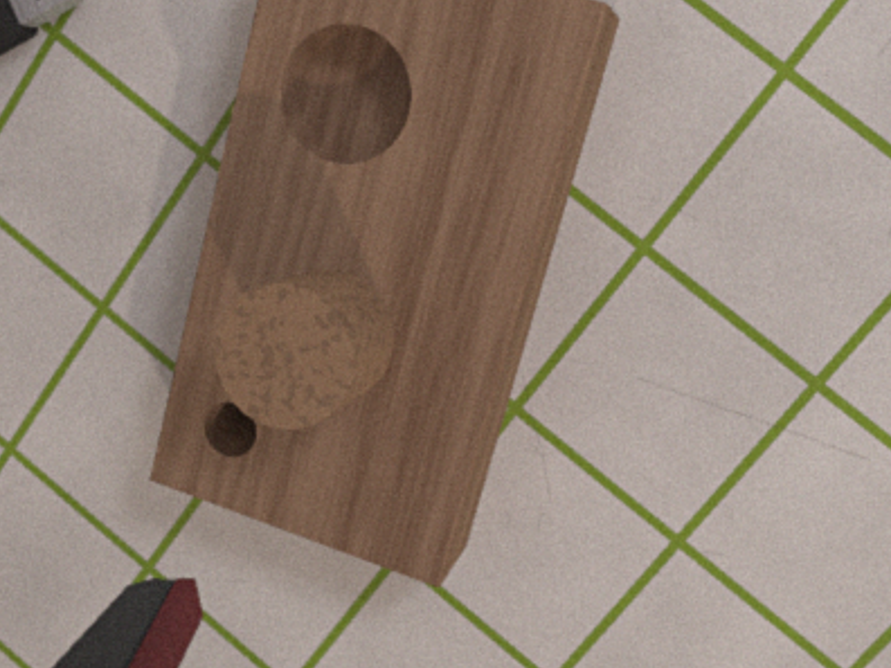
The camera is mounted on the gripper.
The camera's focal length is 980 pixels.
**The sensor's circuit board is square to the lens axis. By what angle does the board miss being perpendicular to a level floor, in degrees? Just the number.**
71

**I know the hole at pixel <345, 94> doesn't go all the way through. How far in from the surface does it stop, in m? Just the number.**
0.008

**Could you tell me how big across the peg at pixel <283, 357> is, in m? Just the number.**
0.022

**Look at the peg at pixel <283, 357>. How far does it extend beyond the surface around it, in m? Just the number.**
0.018

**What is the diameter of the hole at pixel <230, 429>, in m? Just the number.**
0.010

